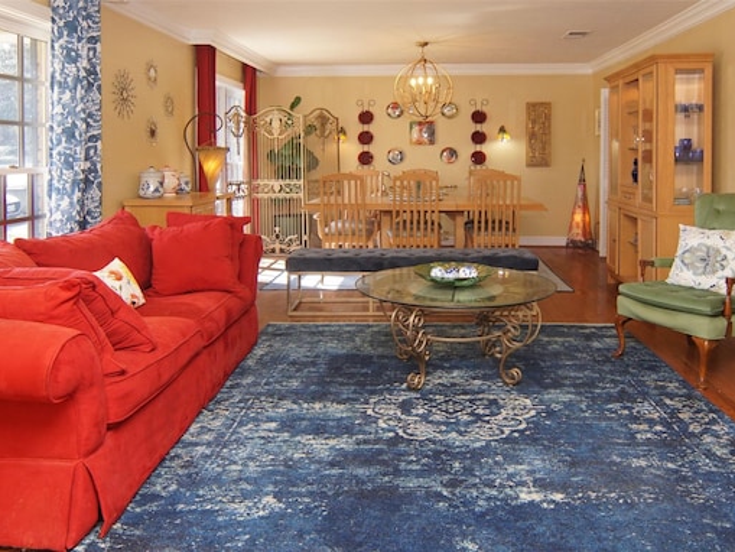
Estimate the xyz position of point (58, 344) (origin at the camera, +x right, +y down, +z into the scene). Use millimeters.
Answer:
(-914, 203, 2374)

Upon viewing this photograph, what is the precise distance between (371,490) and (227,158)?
7109mm

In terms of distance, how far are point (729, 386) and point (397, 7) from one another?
396 cm

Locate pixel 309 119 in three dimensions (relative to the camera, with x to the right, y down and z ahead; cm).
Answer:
(-78, -212, 1078)

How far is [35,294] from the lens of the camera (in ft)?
8.50

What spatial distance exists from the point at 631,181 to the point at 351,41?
131 inches

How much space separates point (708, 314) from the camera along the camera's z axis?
14.1 ft

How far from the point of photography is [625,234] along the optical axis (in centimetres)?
719

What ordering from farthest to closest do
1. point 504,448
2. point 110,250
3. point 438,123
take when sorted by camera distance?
point 438,123
point 110,250
point 504,448

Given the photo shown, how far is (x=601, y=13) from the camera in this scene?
6.74m

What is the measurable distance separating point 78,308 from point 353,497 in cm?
116

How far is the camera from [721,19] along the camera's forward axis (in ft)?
19.8

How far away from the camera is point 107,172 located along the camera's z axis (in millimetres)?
6097

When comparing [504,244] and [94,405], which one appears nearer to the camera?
[94,405]

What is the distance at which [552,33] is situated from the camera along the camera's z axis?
26.0 ft

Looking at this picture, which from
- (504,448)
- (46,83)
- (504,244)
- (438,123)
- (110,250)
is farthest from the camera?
(438,123)

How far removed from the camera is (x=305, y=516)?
107 inches

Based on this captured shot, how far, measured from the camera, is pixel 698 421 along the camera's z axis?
12.1ft

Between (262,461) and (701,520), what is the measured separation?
166cm

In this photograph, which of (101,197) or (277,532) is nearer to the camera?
(277,532)

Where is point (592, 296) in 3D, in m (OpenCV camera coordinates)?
(1.99, 0.18, 6.96)

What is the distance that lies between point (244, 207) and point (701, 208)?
19.6ft

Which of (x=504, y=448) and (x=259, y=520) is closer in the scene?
(x=259, y=520)
